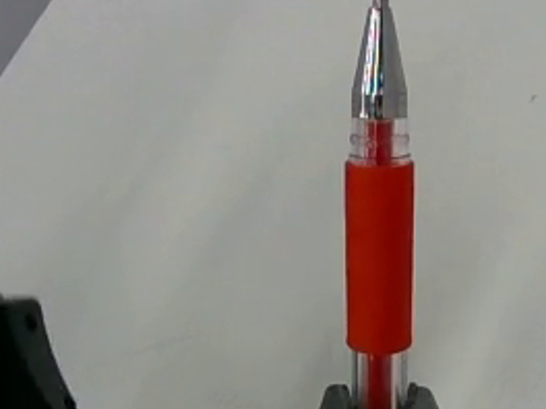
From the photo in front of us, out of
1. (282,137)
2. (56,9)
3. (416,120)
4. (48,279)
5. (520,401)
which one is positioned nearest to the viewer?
(520,401)

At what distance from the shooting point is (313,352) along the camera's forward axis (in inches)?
15.81

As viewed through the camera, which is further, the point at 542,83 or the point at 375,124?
the point at 542,83

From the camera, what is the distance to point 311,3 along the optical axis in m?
0.505

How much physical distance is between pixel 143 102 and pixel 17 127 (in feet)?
0.359

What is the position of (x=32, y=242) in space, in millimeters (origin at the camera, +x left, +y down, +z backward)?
(151, 26, -543)

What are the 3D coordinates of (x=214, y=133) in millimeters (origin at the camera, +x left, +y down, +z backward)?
(33, -41, -501)

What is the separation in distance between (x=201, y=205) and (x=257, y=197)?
0.038 meters

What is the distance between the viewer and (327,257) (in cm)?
42.1

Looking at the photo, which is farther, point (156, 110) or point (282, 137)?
point (156, 110)

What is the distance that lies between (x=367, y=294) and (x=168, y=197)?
386mm

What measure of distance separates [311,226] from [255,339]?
0.067 metres

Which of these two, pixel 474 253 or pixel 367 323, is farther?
pixel 474 253

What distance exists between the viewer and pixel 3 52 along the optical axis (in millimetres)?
691

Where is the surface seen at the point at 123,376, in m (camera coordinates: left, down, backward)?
(0.082, 0.096, -0.458)

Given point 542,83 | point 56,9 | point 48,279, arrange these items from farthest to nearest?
point 56,9
point 48,279
point 542,83

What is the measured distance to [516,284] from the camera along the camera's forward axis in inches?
14.22

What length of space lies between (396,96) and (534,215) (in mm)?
278

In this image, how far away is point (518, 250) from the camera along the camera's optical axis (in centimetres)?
36.8

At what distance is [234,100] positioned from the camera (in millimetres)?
503

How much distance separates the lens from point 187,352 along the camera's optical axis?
0.442 meters

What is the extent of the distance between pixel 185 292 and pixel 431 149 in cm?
15.7

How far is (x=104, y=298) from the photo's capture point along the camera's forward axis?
1.605 feet
